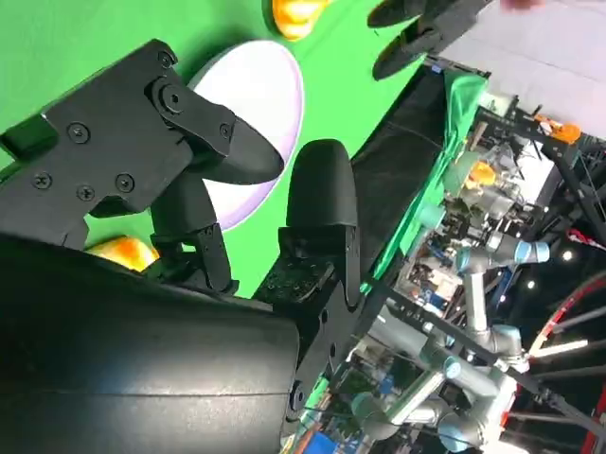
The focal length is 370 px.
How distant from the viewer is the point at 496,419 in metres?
1.102
